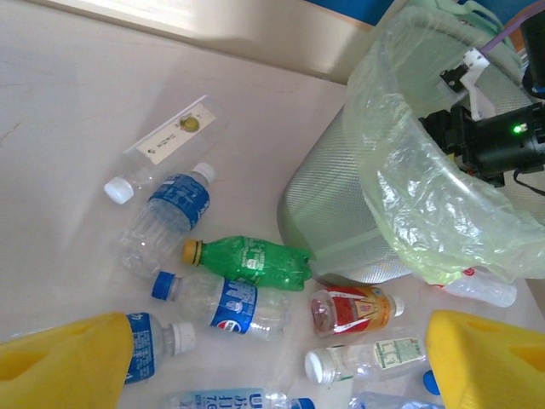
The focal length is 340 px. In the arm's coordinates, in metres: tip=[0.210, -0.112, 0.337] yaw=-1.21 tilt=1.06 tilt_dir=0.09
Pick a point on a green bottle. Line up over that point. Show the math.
Green bottle: pixel (256, 262)
Going straight down, the gripper lands at: (149, 387)
Error right in the image ~ 0.093 m
Error up in the image ~ 0.131 m
Image right, in the arm's axes = (cos(yaw), sin(yaw)) = (cos(-1.21), sin(-1.21)) = (0.353, -0.936)
Image up, in the arm's axes = (-sin(yaw), cos(yaw)) = (0.936, 0.353)
Move = error right * image right + error up * image up = 0.093 * (0.353, -0.936) + 0.131 * (0.936, 0.353) = (0.155, -0.041) m
Goal = tip + move = (0.210, -0.112) + (0.155, -0.041) = (0.365, -0.153) m
Length of the move = sqrt(0.155**2 + (-0.041)**2) = 0.160 m
Lined up to begin with (within 0.02 m)? 0.160 >= 0.02, so no
